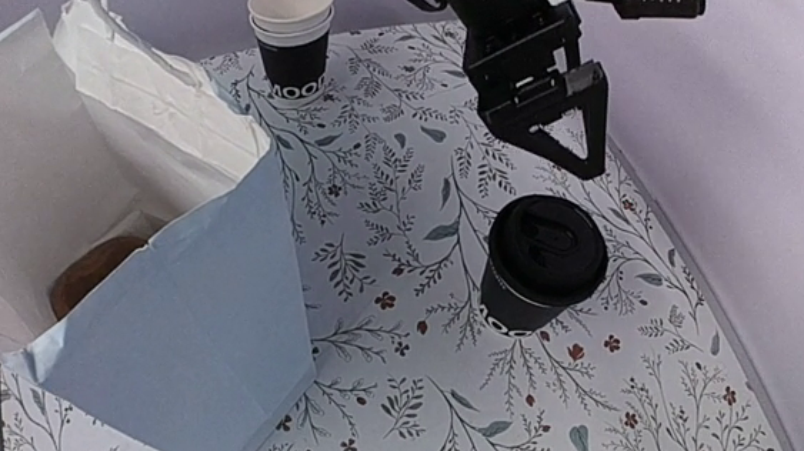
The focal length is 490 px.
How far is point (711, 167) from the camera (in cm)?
45.7
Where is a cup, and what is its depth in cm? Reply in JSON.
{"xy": [293, 7], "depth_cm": 44.9}
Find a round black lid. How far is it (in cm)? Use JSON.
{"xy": [547, 246], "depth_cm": 32.5}
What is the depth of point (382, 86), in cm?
56.0
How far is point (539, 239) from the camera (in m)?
0.328
